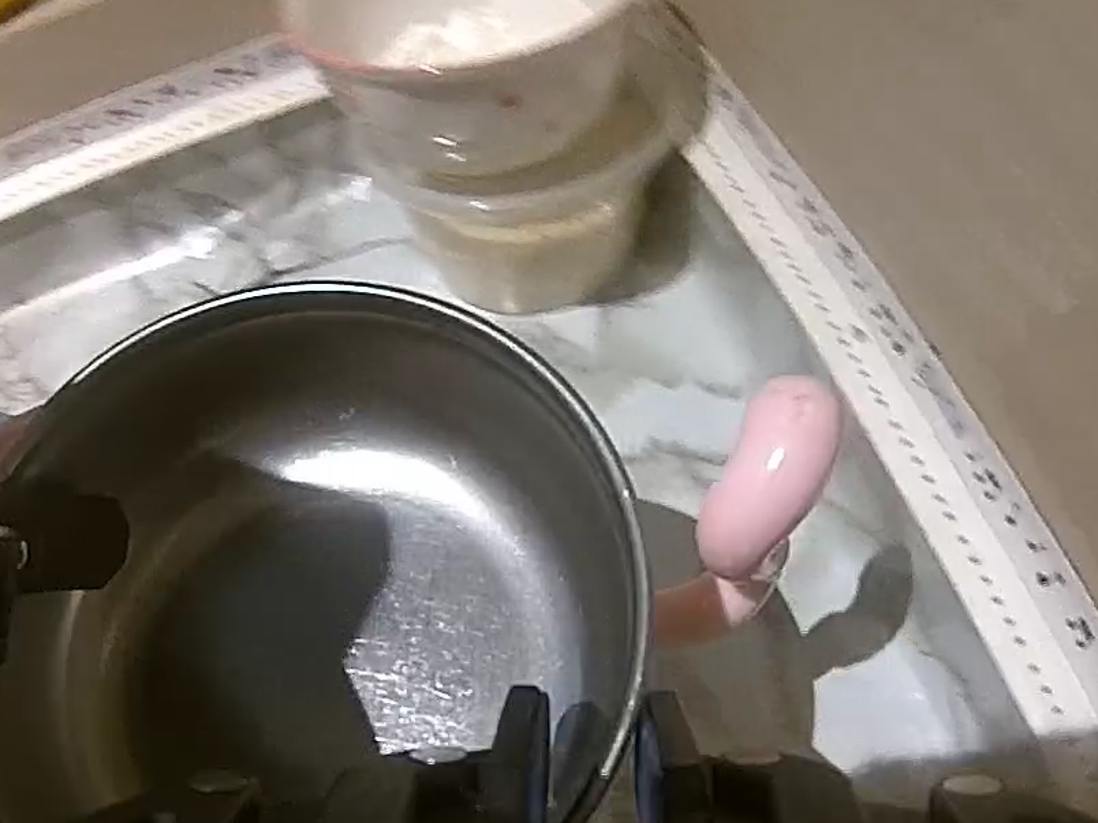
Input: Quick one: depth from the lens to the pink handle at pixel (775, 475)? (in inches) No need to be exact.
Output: Approx. 6 in.
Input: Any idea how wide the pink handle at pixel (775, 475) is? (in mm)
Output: Approx. 14 mm.
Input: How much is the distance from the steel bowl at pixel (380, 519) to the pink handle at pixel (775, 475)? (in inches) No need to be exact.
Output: Approx. 3 in.
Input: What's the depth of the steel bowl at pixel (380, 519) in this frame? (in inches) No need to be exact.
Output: Approx. 7 in.
